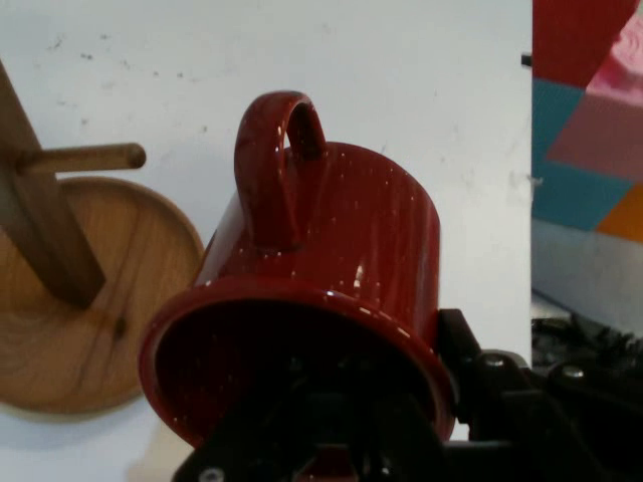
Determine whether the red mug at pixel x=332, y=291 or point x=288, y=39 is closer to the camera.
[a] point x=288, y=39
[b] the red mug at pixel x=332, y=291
[b] the red mug at pixel x=332, y=291
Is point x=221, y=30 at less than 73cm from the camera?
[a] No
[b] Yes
[b] Yes
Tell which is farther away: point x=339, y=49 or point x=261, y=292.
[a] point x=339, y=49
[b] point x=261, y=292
[a] point x=339, y=49
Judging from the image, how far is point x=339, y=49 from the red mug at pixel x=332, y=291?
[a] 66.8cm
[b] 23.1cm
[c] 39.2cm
[c] 39.2cm
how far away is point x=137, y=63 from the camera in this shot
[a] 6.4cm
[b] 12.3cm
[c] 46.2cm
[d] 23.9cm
[c] 46.2cm
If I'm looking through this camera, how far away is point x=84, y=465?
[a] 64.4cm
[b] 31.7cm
[b] 31.7cm
